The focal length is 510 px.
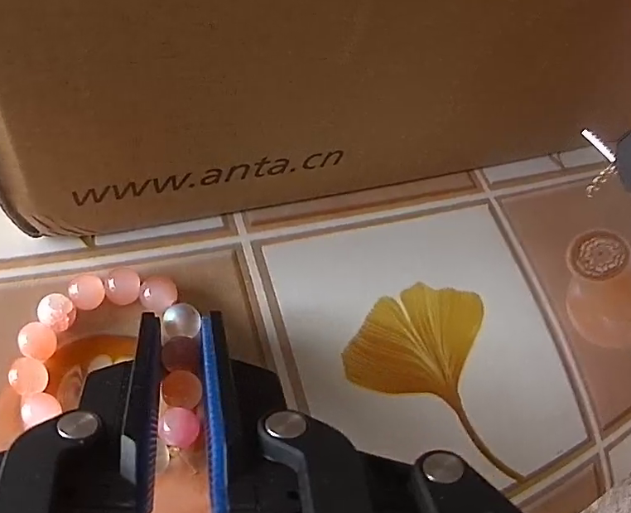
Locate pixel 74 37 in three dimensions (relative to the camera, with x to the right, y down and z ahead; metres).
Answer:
(-0.042, -0.039, 0.077)

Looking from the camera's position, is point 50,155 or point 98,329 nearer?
point 50,155

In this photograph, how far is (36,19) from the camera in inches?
2.77

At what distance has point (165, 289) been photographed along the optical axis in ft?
0.429

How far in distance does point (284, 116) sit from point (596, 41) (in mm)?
113

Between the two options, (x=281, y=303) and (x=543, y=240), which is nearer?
(x=281, y=303)

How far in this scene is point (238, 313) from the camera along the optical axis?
13.7 centimetres

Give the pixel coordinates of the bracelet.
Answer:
(88, 341)

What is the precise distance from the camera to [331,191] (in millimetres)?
160

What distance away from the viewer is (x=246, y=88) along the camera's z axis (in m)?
0.107

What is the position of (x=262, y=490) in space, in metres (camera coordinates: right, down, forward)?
(-0.006, 0.036, 0.073)

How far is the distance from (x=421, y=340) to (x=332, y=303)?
29mm

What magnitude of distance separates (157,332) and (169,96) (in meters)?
0.051

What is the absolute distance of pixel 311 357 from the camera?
0.446 feet

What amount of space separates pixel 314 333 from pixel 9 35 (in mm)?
105

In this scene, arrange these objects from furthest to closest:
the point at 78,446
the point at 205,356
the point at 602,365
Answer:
the point at 602,365 > the point at 205,356 > the point at 78,446

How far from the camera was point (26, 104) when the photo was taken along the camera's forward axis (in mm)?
86

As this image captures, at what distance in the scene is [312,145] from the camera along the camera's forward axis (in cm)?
13.6
